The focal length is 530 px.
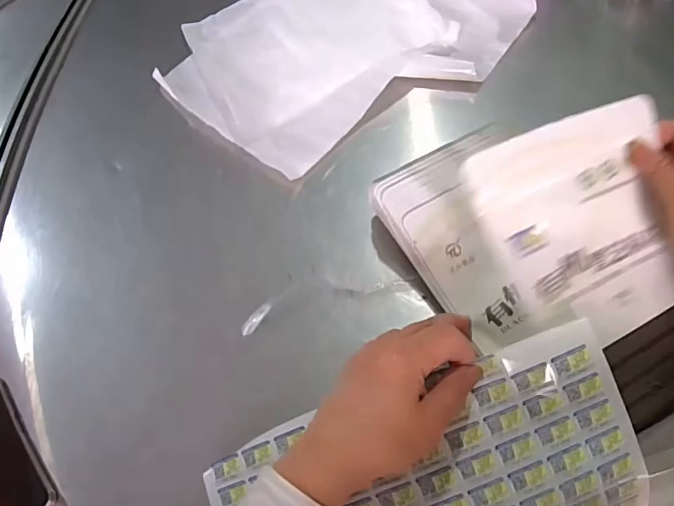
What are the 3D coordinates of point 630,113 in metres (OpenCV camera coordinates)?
(0.186, -0.100, 0.305)

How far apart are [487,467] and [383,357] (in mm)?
102

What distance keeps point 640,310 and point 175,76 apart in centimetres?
58.4

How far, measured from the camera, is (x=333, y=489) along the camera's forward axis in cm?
26.7

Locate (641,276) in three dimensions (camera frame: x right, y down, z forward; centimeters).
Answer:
(20.9, 1.3, 32.2)

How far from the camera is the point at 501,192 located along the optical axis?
0.32m

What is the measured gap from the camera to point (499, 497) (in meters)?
0.29

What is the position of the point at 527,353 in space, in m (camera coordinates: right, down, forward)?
(0.118, 0.063, 0.310)

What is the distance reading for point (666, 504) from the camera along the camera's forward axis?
84.9 cm

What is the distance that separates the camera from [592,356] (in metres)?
0.30

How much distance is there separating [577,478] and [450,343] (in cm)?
12.1

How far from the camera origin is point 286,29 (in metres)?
0.61

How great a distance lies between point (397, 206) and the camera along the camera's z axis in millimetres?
400

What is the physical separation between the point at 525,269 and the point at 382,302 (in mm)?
125

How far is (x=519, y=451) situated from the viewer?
11.91 inches

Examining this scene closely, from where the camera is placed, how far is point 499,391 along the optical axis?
0.32 metres
